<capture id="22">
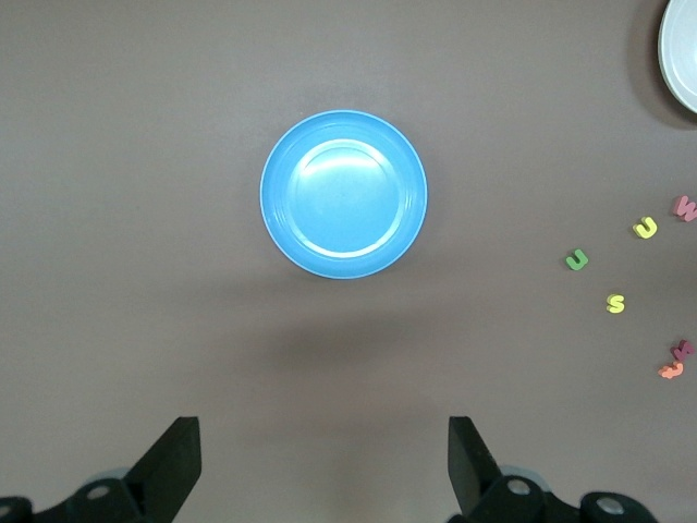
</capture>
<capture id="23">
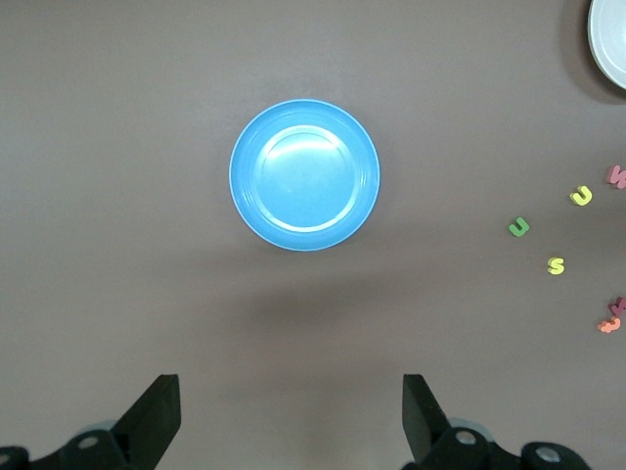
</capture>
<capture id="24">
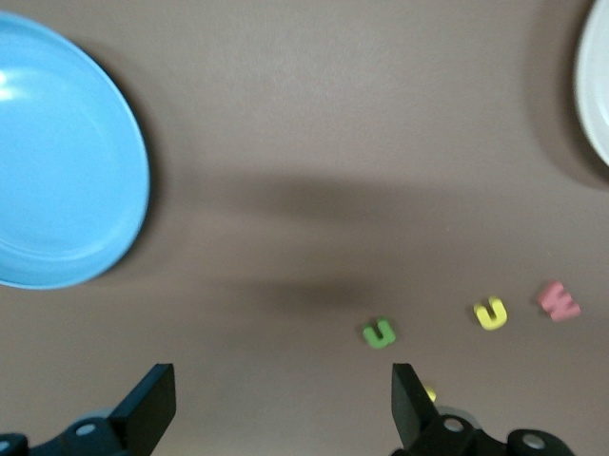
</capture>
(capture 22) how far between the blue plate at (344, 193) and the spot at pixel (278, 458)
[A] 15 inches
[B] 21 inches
[A]
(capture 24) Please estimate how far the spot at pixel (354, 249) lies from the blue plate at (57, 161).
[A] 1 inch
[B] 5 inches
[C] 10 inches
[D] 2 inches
[C]
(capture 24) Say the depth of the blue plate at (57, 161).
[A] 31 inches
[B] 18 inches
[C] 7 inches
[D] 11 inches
[D]
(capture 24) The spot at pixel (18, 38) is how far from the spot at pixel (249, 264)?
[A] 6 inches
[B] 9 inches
[B]
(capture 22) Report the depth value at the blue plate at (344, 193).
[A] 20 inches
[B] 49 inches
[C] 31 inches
[A]
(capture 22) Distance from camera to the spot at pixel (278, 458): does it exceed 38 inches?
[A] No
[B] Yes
[A]
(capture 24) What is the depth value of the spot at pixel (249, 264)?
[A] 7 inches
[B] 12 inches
[B]
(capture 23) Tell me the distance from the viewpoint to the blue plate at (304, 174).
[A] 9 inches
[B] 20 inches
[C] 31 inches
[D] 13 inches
[B]
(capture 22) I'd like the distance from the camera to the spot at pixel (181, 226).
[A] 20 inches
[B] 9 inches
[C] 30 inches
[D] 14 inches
[A]
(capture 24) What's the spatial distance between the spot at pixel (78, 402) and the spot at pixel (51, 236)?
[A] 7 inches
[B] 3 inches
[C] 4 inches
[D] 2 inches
[A]
